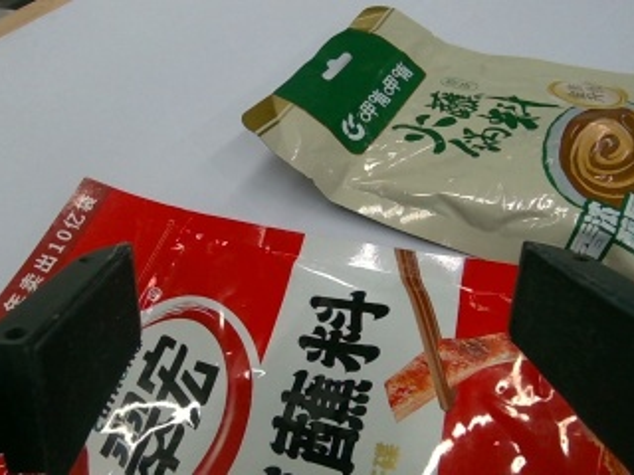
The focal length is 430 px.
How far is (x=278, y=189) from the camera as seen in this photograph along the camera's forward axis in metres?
0.187

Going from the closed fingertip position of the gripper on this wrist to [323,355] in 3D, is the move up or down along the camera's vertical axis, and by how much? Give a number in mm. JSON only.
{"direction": "down", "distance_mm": 31}

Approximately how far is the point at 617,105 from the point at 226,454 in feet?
0.651

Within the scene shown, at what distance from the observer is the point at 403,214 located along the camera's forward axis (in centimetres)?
16.8

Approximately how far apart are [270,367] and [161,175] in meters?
0.110

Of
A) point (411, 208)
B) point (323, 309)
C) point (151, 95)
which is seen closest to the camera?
point (323, 309)

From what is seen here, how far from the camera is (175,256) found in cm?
16.5

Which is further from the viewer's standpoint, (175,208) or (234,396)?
(175,208)

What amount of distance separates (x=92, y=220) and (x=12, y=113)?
12.8 cm

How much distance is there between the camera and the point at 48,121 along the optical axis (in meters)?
0.229

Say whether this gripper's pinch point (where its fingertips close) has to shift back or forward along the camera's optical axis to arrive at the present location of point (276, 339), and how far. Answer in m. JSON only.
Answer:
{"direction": "forward", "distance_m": 0.030}

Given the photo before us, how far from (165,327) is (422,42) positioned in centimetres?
19.4

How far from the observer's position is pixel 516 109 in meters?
0.192

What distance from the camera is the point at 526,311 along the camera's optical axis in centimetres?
9.1

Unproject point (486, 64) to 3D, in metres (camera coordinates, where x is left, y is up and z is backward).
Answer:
(-0.084, 0.087, -0.223)

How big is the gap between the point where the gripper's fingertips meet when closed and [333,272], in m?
0.042

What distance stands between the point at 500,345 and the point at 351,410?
4.6 cm

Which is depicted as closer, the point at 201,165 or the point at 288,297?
the point at 288,297

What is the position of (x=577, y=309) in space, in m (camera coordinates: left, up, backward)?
(-0.045, -0.013, -0.079)

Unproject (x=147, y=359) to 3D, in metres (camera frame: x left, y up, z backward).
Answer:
(0.059, -0.042, -0.143)

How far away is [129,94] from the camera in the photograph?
23.7cm

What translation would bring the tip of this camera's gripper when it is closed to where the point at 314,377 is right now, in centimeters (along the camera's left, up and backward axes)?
(0.1, -3.7, -1.9)

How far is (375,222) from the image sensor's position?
0.566 ft

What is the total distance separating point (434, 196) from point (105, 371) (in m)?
0.129

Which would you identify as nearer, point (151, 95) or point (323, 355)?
point (323, 355)

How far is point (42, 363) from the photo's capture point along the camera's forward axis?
58 millimetres

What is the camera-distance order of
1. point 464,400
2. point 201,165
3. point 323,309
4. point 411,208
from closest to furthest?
point 464,400 < point 323,309 < point 411,208 < point 201,165
